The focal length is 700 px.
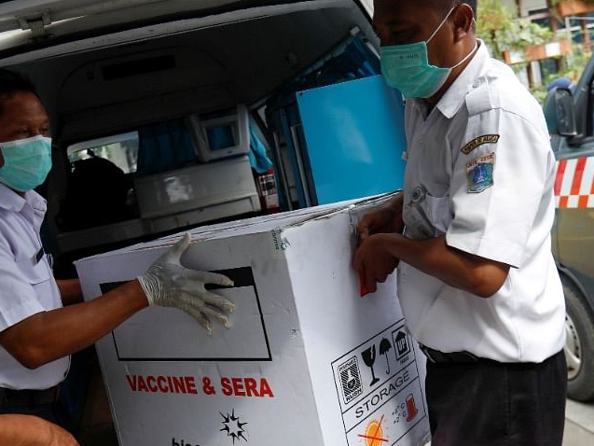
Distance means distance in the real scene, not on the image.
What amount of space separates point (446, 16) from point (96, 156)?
3559 mm

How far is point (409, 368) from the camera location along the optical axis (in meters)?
1.91

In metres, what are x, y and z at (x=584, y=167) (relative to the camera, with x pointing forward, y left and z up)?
(3.31, -1.33, 0.26)

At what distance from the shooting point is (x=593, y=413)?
363 centimetres

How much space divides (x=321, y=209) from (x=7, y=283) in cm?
83

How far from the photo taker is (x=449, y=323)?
1604 mm

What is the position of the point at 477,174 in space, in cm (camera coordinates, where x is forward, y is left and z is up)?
(148, -38, 10)

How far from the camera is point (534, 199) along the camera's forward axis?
148 cm

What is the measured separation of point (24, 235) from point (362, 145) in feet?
4.46

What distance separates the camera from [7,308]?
1.58 metres

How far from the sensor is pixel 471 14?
162cm

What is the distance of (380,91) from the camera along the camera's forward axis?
273 cm

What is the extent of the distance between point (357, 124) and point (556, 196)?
58.4 inches

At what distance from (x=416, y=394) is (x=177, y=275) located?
2.53 ft

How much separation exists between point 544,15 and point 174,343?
1211 cm

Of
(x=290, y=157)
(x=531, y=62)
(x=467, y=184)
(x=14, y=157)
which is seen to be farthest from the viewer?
(x=531, y=62)

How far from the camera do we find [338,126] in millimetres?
2719

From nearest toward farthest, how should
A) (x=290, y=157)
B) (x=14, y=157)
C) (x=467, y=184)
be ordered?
(x=467, y=184) < (x=14, y=157) < (x=290, y=157)

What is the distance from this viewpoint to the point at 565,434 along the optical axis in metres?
3.45

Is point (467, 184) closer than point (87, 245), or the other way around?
point (467, 184)

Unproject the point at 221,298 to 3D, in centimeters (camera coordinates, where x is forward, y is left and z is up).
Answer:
(159, 17, -17)

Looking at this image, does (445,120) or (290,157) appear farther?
(290,157)

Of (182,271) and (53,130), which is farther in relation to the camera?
(53,130)
